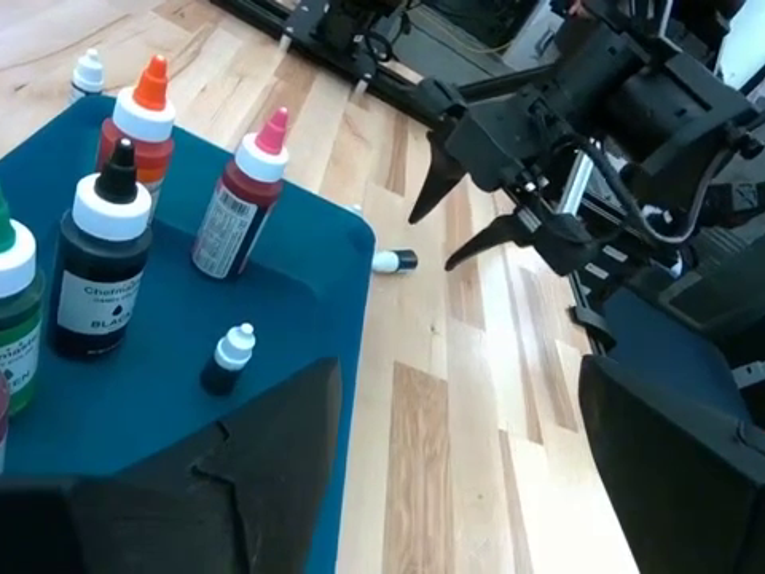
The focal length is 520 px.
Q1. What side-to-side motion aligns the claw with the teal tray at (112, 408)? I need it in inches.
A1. 6.3 inches to the left.

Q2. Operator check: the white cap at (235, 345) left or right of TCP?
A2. Left.

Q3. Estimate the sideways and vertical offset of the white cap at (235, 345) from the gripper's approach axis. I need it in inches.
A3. 4.1 inches to the left, 2.3 inches down.

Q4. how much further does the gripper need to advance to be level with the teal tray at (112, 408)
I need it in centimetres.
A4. Around 11.8 centimetres.

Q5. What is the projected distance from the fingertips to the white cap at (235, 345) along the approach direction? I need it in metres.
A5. Around 0.139 metres.

